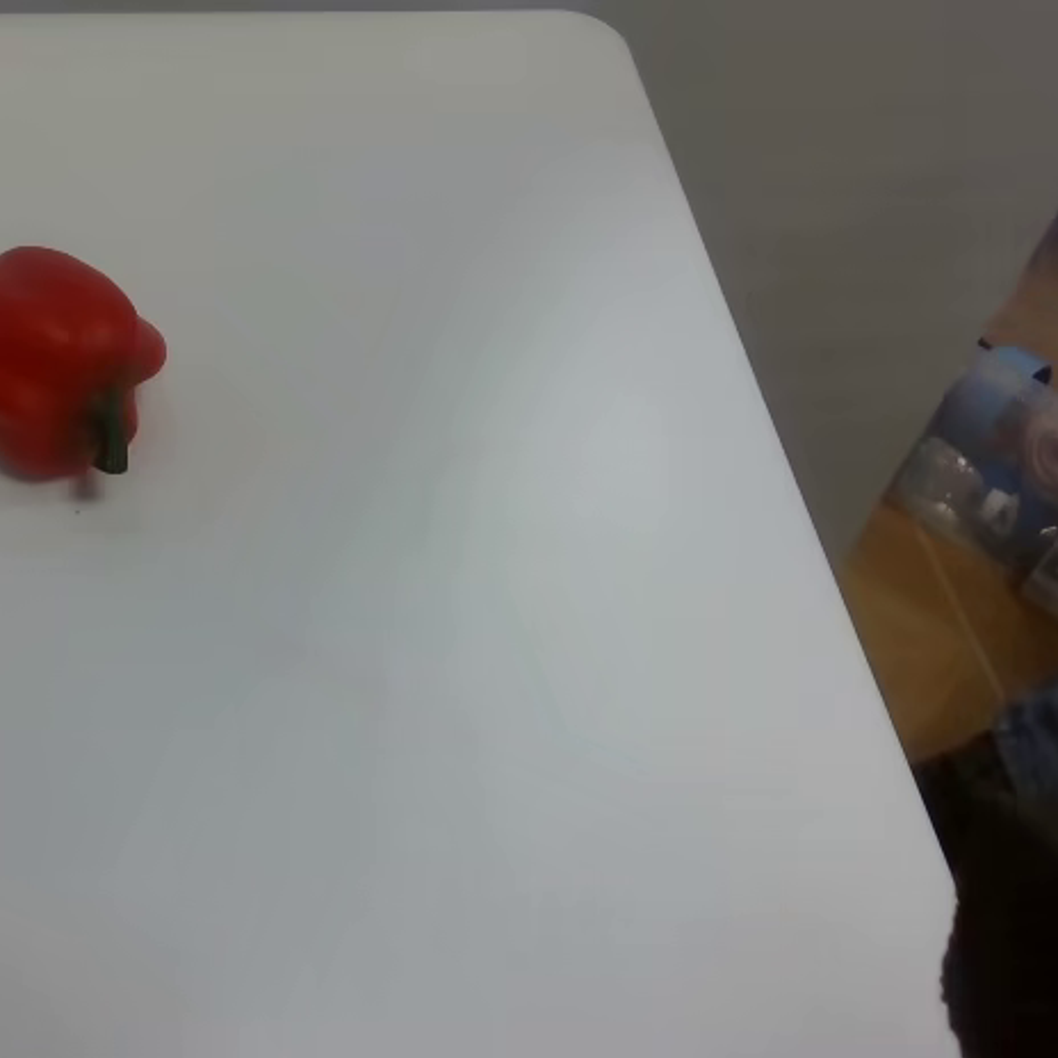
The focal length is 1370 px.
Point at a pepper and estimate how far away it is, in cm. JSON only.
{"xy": [49, 343], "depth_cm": 39.8}
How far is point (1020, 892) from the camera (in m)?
0.111
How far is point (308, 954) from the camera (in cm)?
33.9
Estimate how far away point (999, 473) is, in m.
1.341
